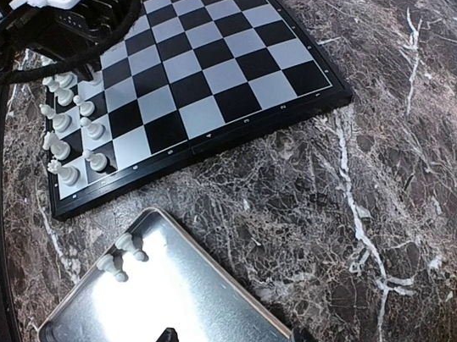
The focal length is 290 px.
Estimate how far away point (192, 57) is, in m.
0.25
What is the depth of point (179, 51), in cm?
25.7
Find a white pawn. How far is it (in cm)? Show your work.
Position in the image: (124, 244)
Edge pixels: (119, 236), (143, 260)
Size in pixels = √((143 - 119)² + (260 - 236)²) = 34 px
Physical size ≈ 2.6 cm
Distance from the camera = focal length × physical size / size in pixels = 290 × 2.6 / 34 = 22.2 cm
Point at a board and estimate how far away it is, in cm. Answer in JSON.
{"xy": [214, 70], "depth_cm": 24.3}
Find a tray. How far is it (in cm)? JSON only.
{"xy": [103, 328], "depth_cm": 20.5}
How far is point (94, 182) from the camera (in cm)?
22.8
